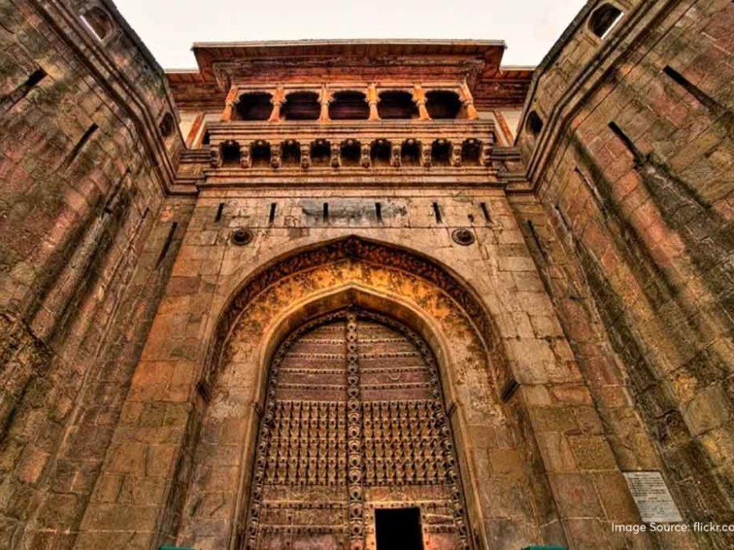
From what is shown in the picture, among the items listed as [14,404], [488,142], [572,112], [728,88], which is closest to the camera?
[14,404]

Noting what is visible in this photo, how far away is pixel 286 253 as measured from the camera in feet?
19.1

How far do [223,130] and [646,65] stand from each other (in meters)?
6.91

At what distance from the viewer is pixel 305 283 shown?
619 cm

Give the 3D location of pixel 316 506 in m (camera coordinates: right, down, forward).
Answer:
(-0.62, 2.84, 4.52)

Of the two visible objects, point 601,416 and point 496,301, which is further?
point 496,301

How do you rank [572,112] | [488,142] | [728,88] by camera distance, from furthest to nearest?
[488,142] > [572,112] > [728,88]

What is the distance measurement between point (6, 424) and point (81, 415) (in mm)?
861

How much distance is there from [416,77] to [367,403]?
7948 millimetres

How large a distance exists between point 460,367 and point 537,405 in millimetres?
1098

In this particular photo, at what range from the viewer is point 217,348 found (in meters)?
5.11

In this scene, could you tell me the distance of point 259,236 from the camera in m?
6.06

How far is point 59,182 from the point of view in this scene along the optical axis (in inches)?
169

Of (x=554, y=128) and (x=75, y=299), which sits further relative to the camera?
(x=554, y=128)

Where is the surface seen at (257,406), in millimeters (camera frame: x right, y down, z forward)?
(-1458, 1733, 4830)

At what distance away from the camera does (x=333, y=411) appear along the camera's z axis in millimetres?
5287

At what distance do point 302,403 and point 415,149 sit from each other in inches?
204

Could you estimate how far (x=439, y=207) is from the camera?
6690mm

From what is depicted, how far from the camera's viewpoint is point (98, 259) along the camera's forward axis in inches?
186

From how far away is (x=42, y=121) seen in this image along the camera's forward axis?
13.8 ft

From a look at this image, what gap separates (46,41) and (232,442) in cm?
558

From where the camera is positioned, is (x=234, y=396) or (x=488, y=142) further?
(x=488, y=142)

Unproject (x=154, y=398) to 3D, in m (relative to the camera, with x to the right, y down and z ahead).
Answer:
(-2.56, 1.48, 4.33)
